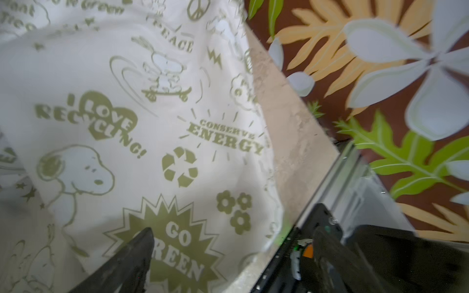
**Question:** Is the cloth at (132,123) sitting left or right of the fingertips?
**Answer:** Hmm, left.

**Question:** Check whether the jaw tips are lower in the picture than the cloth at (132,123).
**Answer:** Yes.

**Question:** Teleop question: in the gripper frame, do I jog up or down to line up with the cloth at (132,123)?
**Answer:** Move up.

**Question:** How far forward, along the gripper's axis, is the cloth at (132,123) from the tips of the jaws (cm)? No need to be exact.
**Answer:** 8 cm more.

